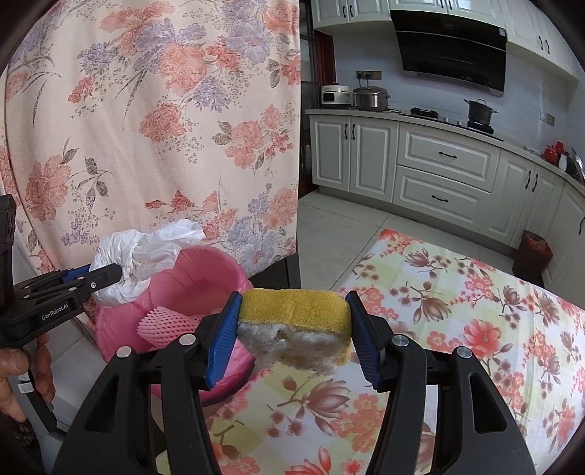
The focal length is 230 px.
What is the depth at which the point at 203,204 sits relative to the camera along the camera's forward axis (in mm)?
420

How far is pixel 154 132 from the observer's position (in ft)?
0.979

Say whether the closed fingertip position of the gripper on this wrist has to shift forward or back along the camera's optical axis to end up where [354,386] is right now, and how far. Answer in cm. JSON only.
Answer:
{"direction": "forward", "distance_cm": 8.8}

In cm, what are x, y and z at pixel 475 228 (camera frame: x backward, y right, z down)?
(-121.6, 129.1, -9.6)

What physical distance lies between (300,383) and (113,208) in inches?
15.52

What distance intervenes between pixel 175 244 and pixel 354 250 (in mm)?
1276

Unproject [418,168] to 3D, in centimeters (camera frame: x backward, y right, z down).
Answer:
(-133.5, 86.5, -50.4)

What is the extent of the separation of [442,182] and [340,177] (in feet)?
2.758

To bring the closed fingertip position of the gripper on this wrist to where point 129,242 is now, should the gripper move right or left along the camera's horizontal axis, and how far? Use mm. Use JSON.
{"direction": "left", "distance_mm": 158}

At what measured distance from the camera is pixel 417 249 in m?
0.403

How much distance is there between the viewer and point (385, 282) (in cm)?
34.3

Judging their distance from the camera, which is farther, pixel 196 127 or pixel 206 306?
pixel 206 306

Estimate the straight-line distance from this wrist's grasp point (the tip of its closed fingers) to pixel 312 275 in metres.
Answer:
1.116

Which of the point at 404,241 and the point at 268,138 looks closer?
the point at 404,241

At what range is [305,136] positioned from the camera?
1.962m

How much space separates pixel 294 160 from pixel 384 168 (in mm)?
1174

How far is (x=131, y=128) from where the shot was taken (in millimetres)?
268

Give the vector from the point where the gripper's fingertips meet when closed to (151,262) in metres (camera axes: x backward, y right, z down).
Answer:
(-0.050, -0.133, -0.018)

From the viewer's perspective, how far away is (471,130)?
0.987 m

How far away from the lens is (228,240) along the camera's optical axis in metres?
0.505

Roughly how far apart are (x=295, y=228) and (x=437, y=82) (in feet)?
5.942

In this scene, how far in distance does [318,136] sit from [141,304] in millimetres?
1774

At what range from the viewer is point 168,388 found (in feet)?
0.155

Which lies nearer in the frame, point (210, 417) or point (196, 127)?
point (210, 417)

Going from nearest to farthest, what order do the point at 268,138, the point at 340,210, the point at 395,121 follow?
the point at 268,138, the point at 395,121, the point at 340,210

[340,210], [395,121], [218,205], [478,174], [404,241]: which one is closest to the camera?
[404,241]

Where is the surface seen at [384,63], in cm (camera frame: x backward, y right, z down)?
(-142.4, 81.3, -159.1)
